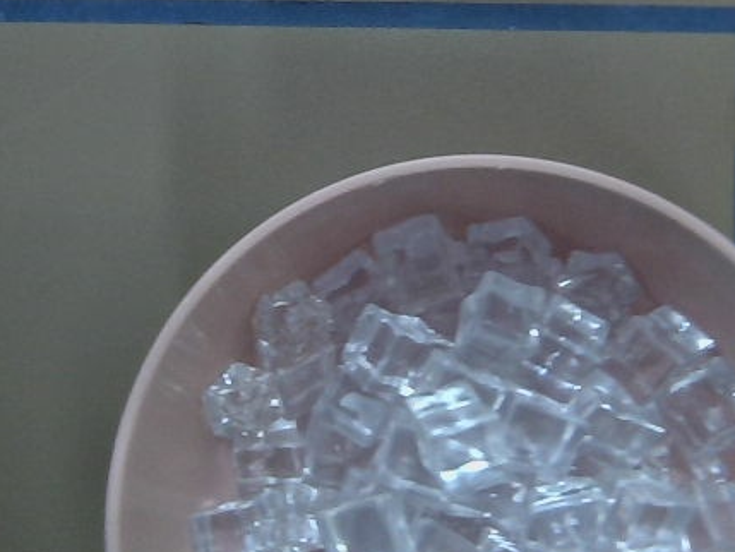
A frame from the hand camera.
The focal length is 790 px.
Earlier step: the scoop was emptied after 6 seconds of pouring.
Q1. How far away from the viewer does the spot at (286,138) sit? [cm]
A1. 30.6 centimetres.

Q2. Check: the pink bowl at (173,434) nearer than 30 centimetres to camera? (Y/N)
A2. Y.

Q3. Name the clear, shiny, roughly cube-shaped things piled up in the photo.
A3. Ice cubes, or clear imitation ones

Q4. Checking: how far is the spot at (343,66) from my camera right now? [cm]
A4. 30.4 centimetres.

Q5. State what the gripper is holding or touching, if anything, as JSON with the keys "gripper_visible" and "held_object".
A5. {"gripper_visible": false, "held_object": null}

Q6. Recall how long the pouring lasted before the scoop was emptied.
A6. 6 seconds

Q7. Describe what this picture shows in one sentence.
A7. A round pink bowl filled with clear, ice-like cubes sits on a plain greyish-tan surface with a blue strip along the top.

